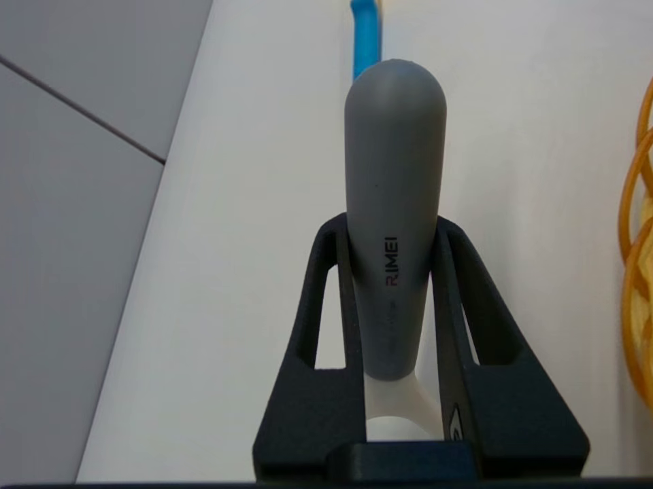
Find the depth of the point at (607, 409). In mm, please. roughly 155 mm
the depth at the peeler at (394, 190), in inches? roughly 4.0 in
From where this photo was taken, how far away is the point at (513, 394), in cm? roughly 6.9 cm
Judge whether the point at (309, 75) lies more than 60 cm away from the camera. no
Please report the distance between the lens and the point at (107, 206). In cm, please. roughly 27.3 cm
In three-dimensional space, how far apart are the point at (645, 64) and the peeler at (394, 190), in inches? roughly 6.7 in
